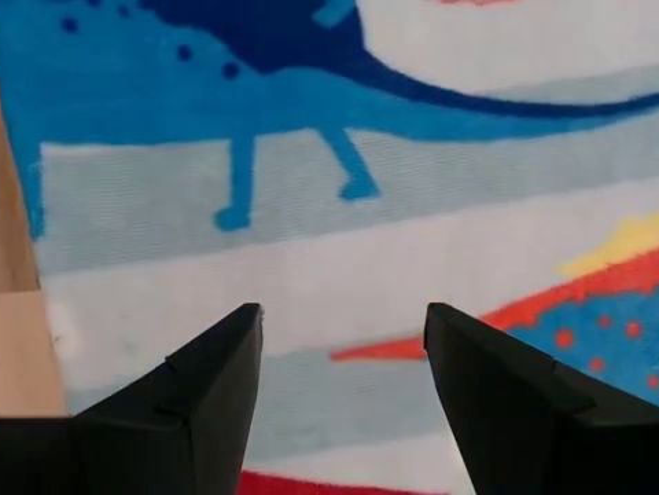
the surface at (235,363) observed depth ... 8 centimetres
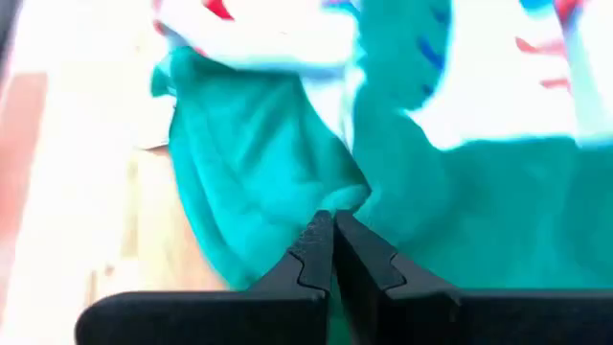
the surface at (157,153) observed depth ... 25 centimetres
